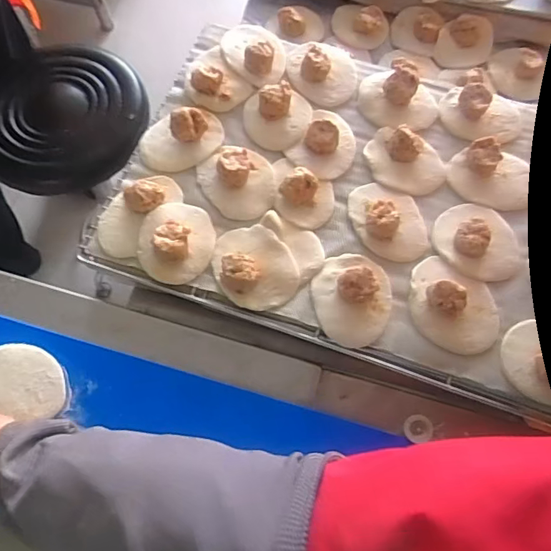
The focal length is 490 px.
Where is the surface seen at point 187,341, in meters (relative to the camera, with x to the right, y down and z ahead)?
(-0.103, 0.077, 0.575)

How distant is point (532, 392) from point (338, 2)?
66.0 centimetres

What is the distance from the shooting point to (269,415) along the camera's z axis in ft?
1.743

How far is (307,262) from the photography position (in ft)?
1.847

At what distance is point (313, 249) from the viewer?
0.570m

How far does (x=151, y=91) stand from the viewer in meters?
1.752

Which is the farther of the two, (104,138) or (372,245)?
(104,138)

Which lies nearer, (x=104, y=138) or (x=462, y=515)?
(x=462, y=515)

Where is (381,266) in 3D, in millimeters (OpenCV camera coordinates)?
(123, -10, 571)

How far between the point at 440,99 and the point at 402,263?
0.790ft

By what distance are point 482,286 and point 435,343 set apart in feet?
0.285

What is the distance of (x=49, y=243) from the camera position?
1.389 meters

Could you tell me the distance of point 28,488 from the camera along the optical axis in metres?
0.341

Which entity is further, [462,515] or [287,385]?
[287,385]

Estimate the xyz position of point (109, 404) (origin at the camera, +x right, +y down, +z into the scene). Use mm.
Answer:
(-180, 140, 536)

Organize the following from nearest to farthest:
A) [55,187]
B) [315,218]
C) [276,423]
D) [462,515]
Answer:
[462,515] → [276,423] → [315,218] → [55,187]

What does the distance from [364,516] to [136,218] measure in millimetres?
437

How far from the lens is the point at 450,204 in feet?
1.955

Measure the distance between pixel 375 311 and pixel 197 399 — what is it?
0.718 ft

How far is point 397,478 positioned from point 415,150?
17.50 inches

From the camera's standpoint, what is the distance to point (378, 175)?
60.9cm

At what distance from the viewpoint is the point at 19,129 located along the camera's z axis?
862 millimetres

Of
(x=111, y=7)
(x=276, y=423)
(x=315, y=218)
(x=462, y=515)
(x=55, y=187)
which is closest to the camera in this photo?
(x=462, y=515)
